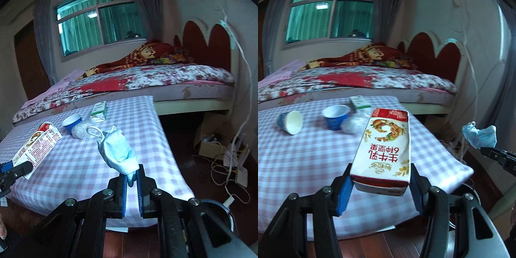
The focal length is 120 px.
Query: depth of the checked table at [284, 163]
Tell me briefly.
Result: Roughly 8.2 in from the viewpoint.
Query: Identify whichever of the spot at pixel [287, 72] and the spot at pixel [377, 100] lies farther from the camera. Tell me briefly.
Result: My answer is the spot at pixel [287, 72].
Query: What distance separates the spot at pixel [277, 142] from the camera? Tell me briefly.
Result: I'd estimate 9.9 in.
Query: How far apart, point to point, are the spot at pixel [455, 191] and the checked table at [284, 163]? Tell me briefly.
Result: About 27.3 in, straight-line.
Query: Does the spot at pixel [419, 227] fall at a range of less than 10 in from the camera?
Result: no
Query: quick check: the spot at pixel [292, 195] or the spot at pixel [371, 211] closer to cam? Tell me briefly.
Result: Closer: the spot at pixel [292, 195]
Query: How far off is the spot at pixel [455, 191] from whoever took this picture? Tell me briefly.
Result: That's 18.9 in.
